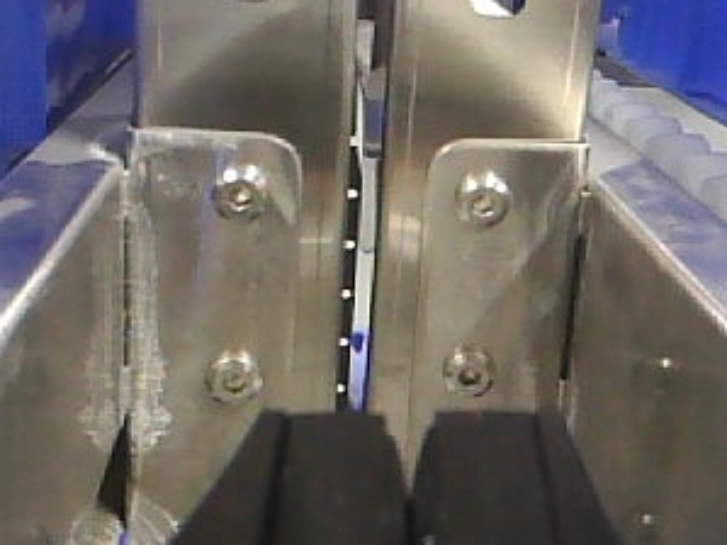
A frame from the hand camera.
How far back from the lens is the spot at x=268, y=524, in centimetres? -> 9.3 centimetres.
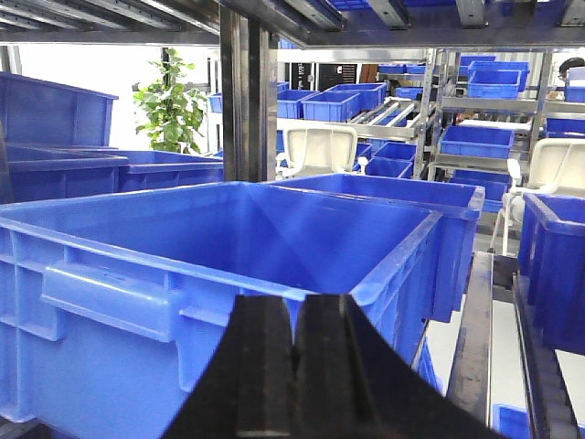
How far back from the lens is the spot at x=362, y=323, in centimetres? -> 10.2 centimetres.
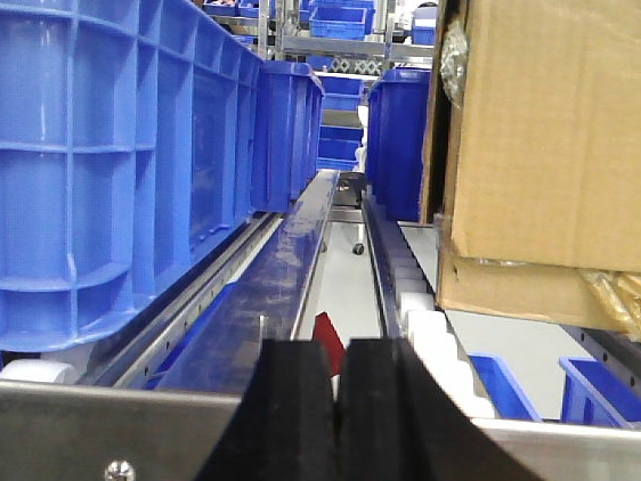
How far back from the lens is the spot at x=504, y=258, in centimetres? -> 31.1 centimetres.
